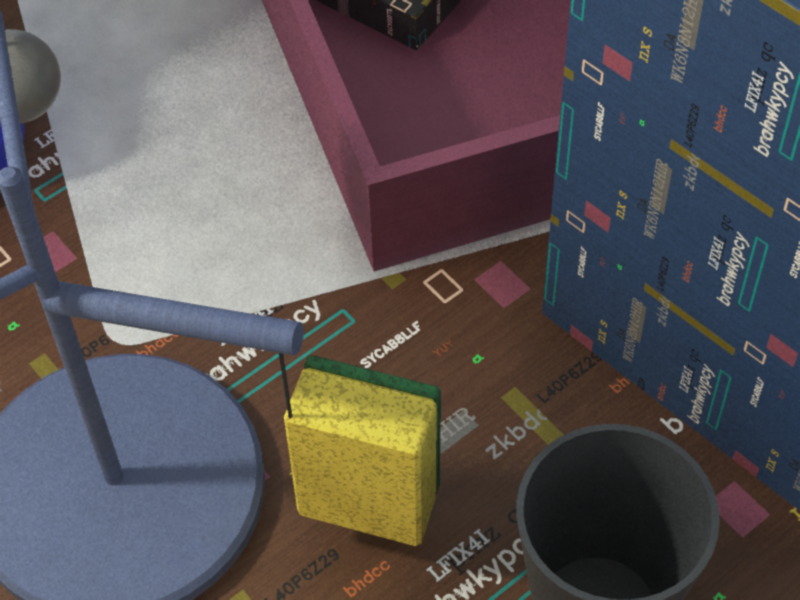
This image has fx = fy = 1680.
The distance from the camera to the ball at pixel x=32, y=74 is 69.9 cm.
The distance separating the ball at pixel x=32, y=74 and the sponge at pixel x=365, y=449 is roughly 20.9 cm.
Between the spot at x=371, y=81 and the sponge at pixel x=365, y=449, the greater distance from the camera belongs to the spot at x=371, y=81.
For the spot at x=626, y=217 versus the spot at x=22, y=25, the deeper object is the spot at x=22, y=25.
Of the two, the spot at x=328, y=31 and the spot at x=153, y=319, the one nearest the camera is the spot at x=153, y=319.
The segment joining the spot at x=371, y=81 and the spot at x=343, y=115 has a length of 11.2 cm.
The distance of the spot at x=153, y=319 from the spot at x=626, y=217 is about 22.3 cm.
